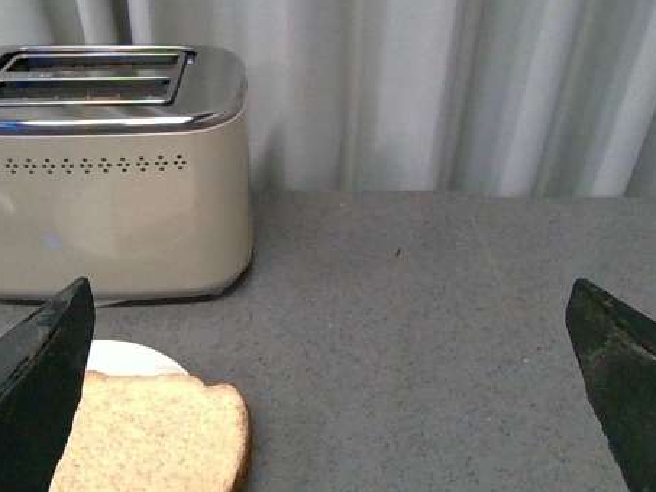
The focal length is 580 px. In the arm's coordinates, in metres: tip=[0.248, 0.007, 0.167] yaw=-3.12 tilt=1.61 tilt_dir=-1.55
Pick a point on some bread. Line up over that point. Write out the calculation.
Bread: at (165, 439)
Spot straight below the gripper: below the image
Offset right in the image: about -0.082 m
Offset up in the image: about 0.157 m
Image right, in the arm's axes = (cos(yaw), sin(yaw)) = (cos(-3.12), sin(-3.12)) = (-1.000, -0.022)
Image up, in the arm's axes = (-sin(yaw), cos(yaw)) = (0.022, -1.000)
Move = offset right * image right + offset up * image up = -0.082 * (-1.000, -0.022) + 0.157 * (0.022, -1.000) = (0.085, -0.155) m
New position = tip + move = (0.248, 0.007) + (0.085, -0.155) = (0.333, -0.148) m
Length of the move = sqrt(0.085^2 + (-0.155)^2) = 0.177 m
Already lined up (within 0.02 m)? 0.177 >= 0.02, so no
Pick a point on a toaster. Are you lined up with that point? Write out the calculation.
Toaster: at (78, 161)
Spot straight below the gripper: below the image
Offset right in the image: about -0.149 m
Offset up in the image: about 0.283 m
Image right, in the arm's axes = (cos(yaw), sin(yaw)) = (cos(-3.12), sin(-3.12)) = (-1.000, -0.022)
Image up, in the arm's axes = (-sin(yaw), cos(yaw)) = (0.022, -1.000)
Move = offset right * image right + offset up * image up = -0.149 * (-1.000, -0.022) + 0.283 * (0.022, -1.000) = (0.155, -0.280) m
New position = tip + move = (0.248, 0.007) + (0.155, -0.280) = (0.403, -0.273) m
Length of the move = sqrt(0.155^2 + (-0.280)^2) = 0.320 m
Lined up (within 0.02 m)? 0.320 >= 0.02, so no
